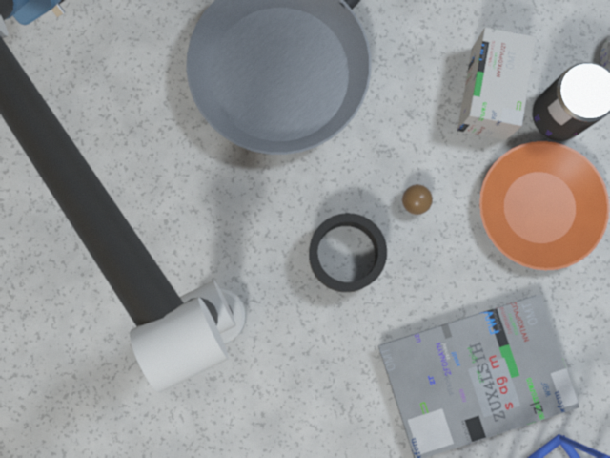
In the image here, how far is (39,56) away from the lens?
1044 millimetres

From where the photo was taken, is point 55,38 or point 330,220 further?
point 55,38

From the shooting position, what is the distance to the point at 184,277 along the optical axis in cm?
101.0

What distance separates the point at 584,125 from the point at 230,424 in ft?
1.903

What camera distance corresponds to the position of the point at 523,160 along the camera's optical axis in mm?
1018

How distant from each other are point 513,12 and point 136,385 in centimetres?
70.8

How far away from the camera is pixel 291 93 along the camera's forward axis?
40.80 inches

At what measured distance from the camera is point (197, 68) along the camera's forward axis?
3.327 ft

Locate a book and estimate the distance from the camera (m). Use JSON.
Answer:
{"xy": [477, 377], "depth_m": 0.976}

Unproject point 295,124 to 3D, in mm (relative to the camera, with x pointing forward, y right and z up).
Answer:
(1031, -12, 139)

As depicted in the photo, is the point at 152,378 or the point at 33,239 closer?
the point at 152,378

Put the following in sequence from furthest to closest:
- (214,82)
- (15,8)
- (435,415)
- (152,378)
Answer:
(214,82), (435,415), (15,8), (152,378)

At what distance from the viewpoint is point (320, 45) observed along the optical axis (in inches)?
41.12

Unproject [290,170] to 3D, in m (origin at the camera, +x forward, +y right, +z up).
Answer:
(1.028, -0.020, 0.078)

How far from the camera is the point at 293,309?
1006 millimetres

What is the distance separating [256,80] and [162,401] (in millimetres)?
439

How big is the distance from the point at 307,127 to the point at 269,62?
0.338 feet

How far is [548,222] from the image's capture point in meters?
1.018
